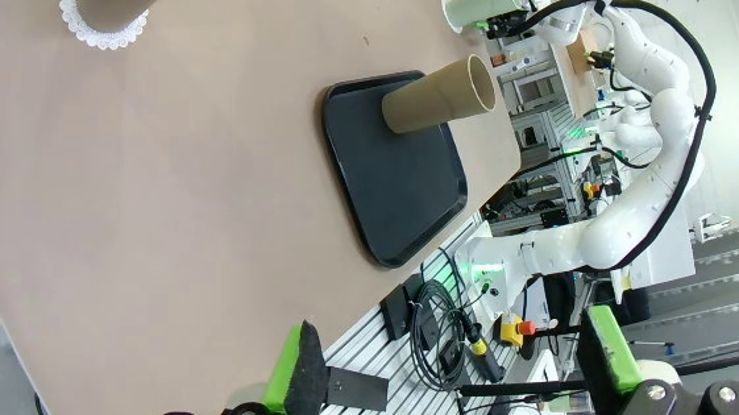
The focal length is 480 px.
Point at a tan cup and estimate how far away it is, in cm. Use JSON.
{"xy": [457, 91], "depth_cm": 64.4}
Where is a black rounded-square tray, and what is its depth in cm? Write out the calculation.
Location: (405, 185)
Edges: (367, 79), (426, 243)
Apparent size = sqrt((426 - 367)**2 + (243 - 79)**2) = 174 px
Real size ~ 26.6 cm
Depth = focal length * real size / apparent size = 480 * 26.6 / 174 = 73.4 cm
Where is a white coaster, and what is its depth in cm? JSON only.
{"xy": [103, 40], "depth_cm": 35.3}
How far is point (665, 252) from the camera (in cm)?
224.2
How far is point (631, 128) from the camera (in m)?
2.422
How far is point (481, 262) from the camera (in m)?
1.160
